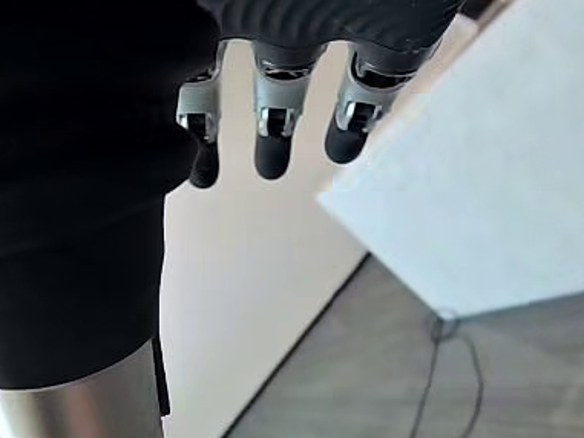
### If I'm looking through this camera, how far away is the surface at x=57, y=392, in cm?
That's 7.1 centimeters.

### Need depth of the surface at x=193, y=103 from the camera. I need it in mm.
166 millimeters or so.

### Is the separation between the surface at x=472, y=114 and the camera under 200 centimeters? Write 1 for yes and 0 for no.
1

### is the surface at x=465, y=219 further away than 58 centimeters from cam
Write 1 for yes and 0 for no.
1

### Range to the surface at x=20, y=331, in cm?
Depth: 6.1 centimeters.

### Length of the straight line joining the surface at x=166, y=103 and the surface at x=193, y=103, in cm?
It comes to 10.6 centimeters.

